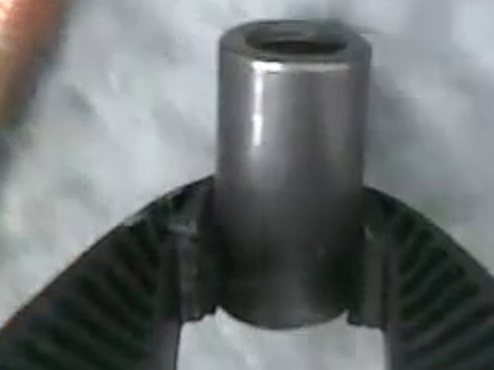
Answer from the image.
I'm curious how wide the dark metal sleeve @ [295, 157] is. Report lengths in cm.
1.8 cm
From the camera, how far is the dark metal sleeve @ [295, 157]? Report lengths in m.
0.109 m
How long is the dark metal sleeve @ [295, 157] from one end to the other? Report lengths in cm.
4.0 cm
